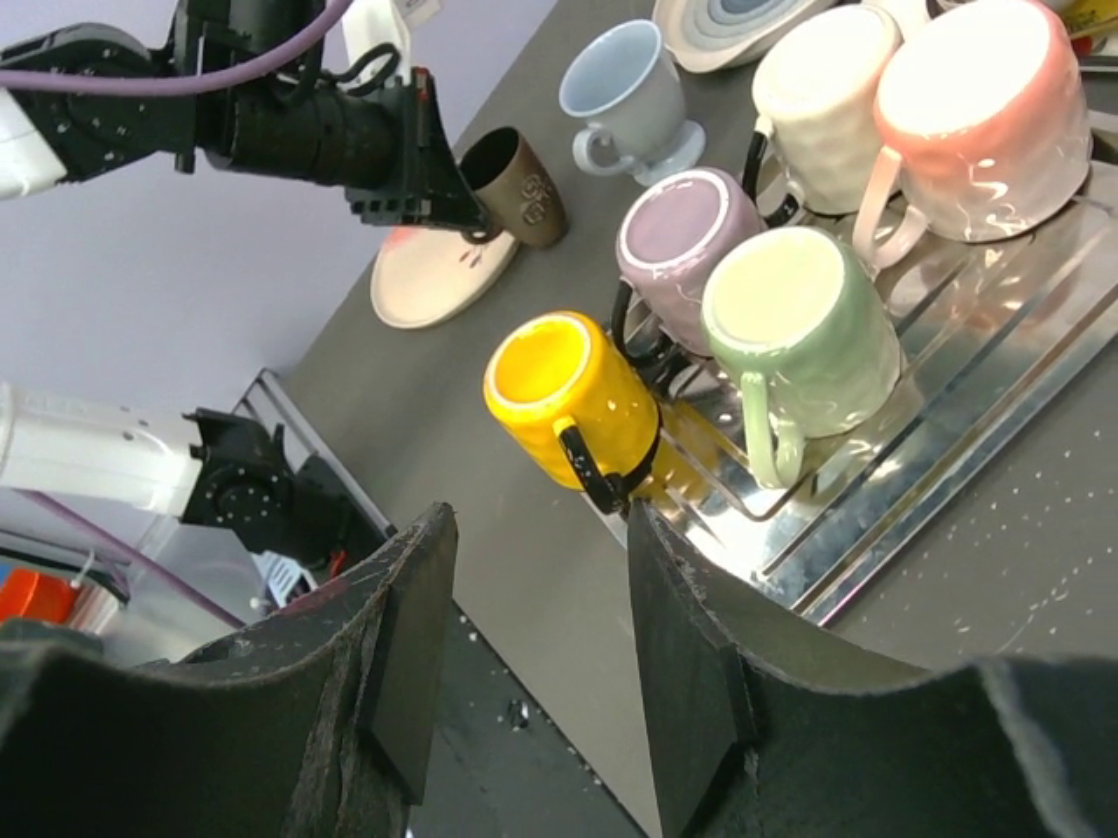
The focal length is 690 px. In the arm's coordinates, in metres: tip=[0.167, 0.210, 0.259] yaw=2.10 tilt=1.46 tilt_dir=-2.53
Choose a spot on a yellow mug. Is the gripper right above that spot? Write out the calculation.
Yellow mug: at (565, 391)
Where the gripper would land: (840, 697)
Gap right in the image ≈ -0.093 m
Gap up in the image ≈ 0.158 m
Image right, in the arm's axes = (cos(yaw), sin(yaw)) = (cos(2.10), sin(2.10)) = (-0.505, 0.863)
Image up, in the arm's axes = (-sin(yaw), cos(yaw)) = (-0.863, -0.505)
Move = gap right * image right + gap up * image up = -0.093 * (-0.505, 0.863) + 0.158 * (-0.863, -0.505) = (-0.089, -0.160) m
Target = tip + move = (0.167, 0.210) + (-0.089, -0.160) = (0.078, 0.050) m
Distance to move = sqrt((-0.089)^2 + (-0.160)^2) = 0.183 m
Lined up (within 0.02 m)? 0.183 >= 0.02, so no
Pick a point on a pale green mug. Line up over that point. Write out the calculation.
Pale green mug: at (797, 327)
Where the gripper would land: (840, 697)
Gap right in the image ≈ 0.036 m (measured in the arm's xy plane; from this camera angle, the point appears left of the landing spot)
Gap up in the image ≈ 0.146 m
Image right, in the arm's axes = (cos(yaw), sin(yaw)) = (cos(2.10), sin(2.10)) = (-0.505, 0.863)
Image up, in the arm's axes = (-sin(yaw), cos(yaw)) = (-0.863, -0.505)
Move = gap right * image right + gap up * image up = 0.036 * (-0.505, 0.863) + 0.146 * (-0.863, -0.505) = (-0.144, -0.043) m
Target = tip + move = (0.167, 0.210) + (-0.144, -0.043) = (0.023, 0.167) m
Distance to move = sqrt((-0.144)^2 + (-0.043)^2) = 0.150 m
Lined up already (within 0.02 m)? 0.150 >= 0.02, so no
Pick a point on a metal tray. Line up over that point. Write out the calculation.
Metal tray: at (1000, 322)
Where the gripper would land: (840, 697)
Gap right in the image ≈ 0.121 m
Gap up in the image ≈ 0.171 m
Image right, in the arm's axes = (cos(yaw), sin(yaw)) = (cos(2.10), sin(2.10)) = (-0.505, 0.863)
Image up, in the arm's axes = (-sin(yaw), cos(yaw)) = (-0.863, -0.505)
Move = gap right * image right + gap up * image up = 0.121 * (-0.505, 0.863) + 0.171 * (-0.863, -0.505) = (-0.209, 0.018) m
Target = tip + move = (0.167, 0.210) + (-0.209, 0.018) = (-0.042, 0.228) m
Distance to move = sqrt((-0.209)^2 + 0.018^2) = 0.210 m
Lined up already (within 0.02 m)? 0.210 >= 0.02, so no
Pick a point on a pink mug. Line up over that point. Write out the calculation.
Pink mug: at (980, 109)
Where the gripper would land: (840, 697)
Gap right in the image ≈ 0.136 m
Gap up in the image ≈ 0.221 m
Image right, in the arm's axes = (cos(yaw), sin(yaw)) = (cos(2.10), sin(2.10)) = (-0.505, 0.863)
Image up, in the arm's axes = (-sin(yaw), cos(yaw)) = (-0.863, -0.505)
Move = gap right * image right + gap up * image up = 0.136 * (-0.505, 0.863) + 0.221 * (-0.863, -0.505) = (-0.259, 0.006) m
Target = tip + move = (0.167, 0.210) + (-0.259, 0.006) = (-0.092, 0.216) m
Distance to move = sqrt((-0.259)^2 + 0.006^2) = 0.259 m
Lined up already (within 0.02 m)? 0.259 >= 0.02, so no
